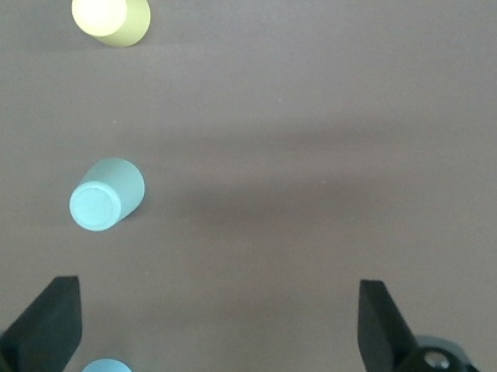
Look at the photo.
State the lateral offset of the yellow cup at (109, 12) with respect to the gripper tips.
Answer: 13.5 centimetres left
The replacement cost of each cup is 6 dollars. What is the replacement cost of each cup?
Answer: The replacement cost of each cup is 6 dollars.
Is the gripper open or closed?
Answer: The gripper is open.
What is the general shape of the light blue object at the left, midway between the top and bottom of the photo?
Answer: A tapered cylinder
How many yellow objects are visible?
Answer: One yellow object
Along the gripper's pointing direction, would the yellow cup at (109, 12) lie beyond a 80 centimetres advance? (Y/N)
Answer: N
